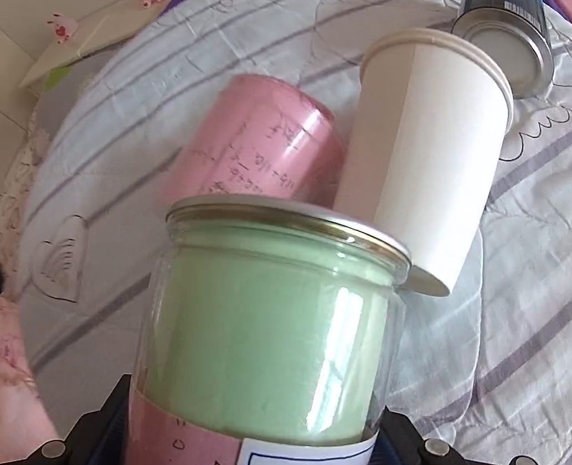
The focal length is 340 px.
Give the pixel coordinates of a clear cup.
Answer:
(277, 352)

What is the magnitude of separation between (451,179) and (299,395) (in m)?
0.088

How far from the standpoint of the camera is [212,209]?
0.229 ft

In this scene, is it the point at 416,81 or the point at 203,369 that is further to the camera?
the point at 416,81

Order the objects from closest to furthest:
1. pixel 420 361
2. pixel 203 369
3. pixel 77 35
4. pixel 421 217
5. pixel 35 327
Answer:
pixel 203 369 → pixel 421 217 → pixel 420 361 → pixel 35 327 → pixel 77 35

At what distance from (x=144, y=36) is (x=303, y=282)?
0.369 meters

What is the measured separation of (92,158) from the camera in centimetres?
23.4

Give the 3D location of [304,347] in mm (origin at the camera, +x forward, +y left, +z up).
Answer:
(63, -4, -22)

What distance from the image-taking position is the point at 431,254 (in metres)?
0.105

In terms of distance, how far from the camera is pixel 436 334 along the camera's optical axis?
129mm

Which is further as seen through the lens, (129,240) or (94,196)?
(94,196)

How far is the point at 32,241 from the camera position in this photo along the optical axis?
0.217m

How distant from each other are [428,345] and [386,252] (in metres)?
0.074

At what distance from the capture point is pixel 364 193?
11.3cm

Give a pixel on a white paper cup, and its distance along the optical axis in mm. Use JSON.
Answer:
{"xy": [432, 137], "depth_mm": 110}

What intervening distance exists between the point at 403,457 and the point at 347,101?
0.607 feet

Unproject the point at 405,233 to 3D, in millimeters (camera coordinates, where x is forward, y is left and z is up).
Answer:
(105, -38, 1)

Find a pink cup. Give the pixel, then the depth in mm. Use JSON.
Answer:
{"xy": [266, 142], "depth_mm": 125}

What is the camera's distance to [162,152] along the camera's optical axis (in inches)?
8.38

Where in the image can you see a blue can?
(509, 9)

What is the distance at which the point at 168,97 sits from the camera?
24.0 centimetres
